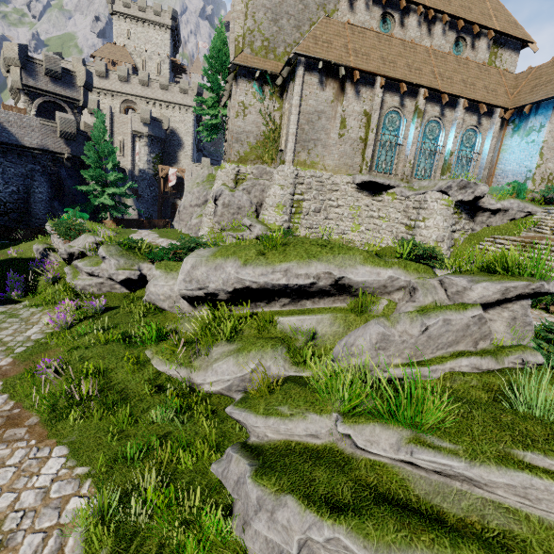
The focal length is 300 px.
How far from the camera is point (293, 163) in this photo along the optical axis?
1796 cm

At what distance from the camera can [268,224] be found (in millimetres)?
17235

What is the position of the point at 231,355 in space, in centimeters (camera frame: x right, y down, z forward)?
(-108, 187, 713)

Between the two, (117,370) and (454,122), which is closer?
(117,370)

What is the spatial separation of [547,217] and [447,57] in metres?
12.3

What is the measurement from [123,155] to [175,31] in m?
32.9

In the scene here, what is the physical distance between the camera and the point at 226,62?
27285 mm

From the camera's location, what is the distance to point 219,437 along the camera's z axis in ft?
20.4

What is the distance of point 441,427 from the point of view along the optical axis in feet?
11.4

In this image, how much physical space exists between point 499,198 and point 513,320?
13.7 metres

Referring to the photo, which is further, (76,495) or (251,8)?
(251,8)

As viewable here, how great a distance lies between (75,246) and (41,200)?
19.7 metres

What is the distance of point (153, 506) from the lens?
461 cm

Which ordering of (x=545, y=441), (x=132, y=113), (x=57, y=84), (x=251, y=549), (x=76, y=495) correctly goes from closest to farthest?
(x=545, y=441)
(x=251, y=549)
(x=76, y=495)
(x=57, y=84)
(x=132, y=113)

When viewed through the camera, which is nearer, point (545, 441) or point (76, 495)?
point (545, 441)

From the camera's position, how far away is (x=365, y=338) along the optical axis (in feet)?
17.2

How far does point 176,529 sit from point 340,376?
316 cm

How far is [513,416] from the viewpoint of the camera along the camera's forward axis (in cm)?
371

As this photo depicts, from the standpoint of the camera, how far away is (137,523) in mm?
4439

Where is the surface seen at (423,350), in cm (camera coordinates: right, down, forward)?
(253, 127, 518)

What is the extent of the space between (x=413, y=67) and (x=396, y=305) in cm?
1831

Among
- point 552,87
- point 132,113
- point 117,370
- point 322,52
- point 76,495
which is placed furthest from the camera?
point 132,113

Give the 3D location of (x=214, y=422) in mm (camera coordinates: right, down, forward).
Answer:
(-1377, 3209, 6624)
